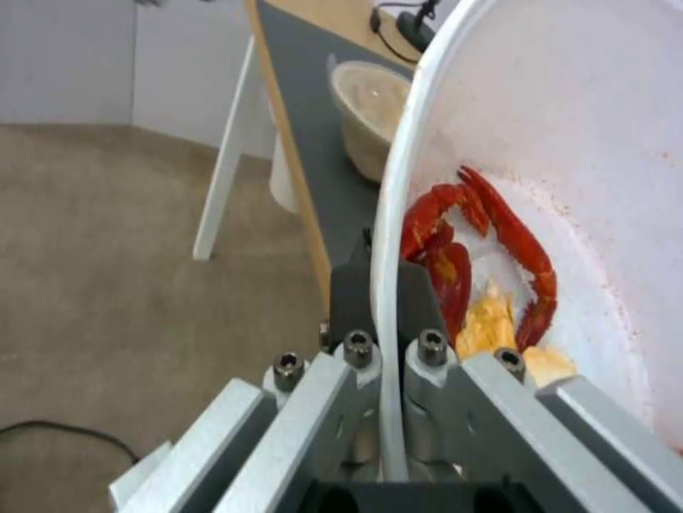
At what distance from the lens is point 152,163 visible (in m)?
1.289

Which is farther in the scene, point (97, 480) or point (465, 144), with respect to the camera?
point (97, 480)

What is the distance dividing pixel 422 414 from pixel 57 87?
1523mm

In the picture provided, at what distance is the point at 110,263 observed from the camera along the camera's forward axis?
1027 millimetres

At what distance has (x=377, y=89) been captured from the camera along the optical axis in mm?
500

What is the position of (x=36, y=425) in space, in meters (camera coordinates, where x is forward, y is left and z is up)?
(0.768, 0.685, -0.287)

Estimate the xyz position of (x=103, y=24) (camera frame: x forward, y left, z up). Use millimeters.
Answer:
(1106, 770, 558)

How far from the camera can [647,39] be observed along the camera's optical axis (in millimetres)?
164

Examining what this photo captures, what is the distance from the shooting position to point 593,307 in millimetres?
207

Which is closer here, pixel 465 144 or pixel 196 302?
pixel 465 144

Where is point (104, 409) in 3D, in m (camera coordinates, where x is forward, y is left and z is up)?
(0.836, 0.581, -0.284)

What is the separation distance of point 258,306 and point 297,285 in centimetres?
17.7

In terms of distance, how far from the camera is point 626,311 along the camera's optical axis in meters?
0.204

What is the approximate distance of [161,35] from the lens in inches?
46.45

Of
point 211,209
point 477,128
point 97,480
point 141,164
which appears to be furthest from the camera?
point 141,164

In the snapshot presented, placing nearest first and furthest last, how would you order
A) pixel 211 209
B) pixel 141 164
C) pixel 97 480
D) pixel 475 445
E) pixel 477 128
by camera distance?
pixel 475 445, pixel 477 128, pixel 97 480, pixel 211 209, pixel 141 164

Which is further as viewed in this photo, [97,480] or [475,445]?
[97,480]

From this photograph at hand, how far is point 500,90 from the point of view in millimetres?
174

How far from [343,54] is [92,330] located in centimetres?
83.8

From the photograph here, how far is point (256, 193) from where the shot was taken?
4.801ft

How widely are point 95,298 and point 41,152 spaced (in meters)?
0.477

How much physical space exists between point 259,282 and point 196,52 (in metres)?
0.670

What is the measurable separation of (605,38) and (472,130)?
6.8 centimetres
